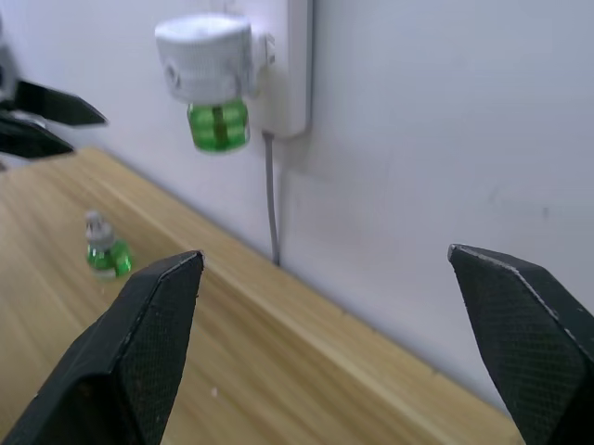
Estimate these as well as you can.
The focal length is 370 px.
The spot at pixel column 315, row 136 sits 307 millimetres from the camera.
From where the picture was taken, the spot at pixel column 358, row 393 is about 299 millimetres away.
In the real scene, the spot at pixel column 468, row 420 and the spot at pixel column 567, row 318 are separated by 274 millimetres, point to point.
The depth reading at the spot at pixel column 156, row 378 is 70 millimetres.
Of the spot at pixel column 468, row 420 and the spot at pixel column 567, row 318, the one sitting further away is the spot at pixel column 468, row 420.
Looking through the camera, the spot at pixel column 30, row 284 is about 387 millimetres away.
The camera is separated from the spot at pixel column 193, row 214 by 491 millimetres.
